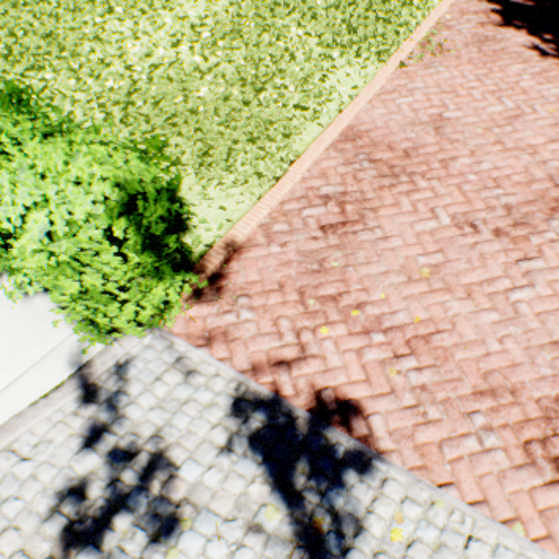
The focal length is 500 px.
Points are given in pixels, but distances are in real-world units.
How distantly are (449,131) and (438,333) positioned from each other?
325cm

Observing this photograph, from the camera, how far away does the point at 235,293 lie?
537 centimetres

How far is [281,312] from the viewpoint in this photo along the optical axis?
16.9 ft

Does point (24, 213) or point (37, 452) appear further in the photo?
point (37, 452)

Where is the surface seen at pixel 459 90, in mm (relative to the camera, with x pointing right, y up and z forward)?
(2744, 2889, 7140)

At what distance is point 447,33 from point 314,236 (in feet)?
17.1

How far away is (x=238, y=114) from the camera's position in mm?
7170

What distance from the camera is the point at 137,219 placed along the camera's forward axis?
3.95 meters

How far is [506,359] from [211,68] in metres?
6.12

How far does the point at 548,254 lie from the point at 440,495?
2.87 metres

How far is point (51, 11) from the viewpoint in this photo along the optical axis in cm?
945

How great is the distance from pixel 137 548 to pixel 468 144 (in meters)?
5.67

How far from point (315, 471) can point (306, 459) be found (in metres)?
0.13

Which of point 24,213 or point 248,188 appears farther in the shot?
point 248,188

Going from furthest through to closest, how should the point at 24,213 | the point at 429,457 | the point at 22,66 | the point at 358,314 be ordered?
the point at 22,66, the point at 358,314, the point at 429,457, the point at 24,213

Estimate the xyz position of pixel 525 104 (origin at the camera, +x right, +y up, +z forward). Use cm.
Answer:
(363, 258, 679)

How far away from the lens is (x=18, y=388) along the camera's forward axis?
15.5ft

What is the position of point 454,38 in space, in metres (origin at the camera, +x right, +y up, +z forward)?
(3.04, 4.19, 8.06)

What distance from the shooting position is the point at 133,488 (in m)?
4.10

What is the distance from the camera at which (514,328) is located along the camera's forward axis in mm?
4707

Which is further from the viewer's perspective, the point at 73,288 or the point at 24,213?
the point at 73,288

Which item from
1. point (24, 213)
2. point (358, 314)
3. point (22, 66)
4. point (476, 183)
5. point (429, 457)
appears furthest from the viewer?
point (22, 66)

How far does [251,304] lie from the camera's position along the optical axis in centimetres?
526
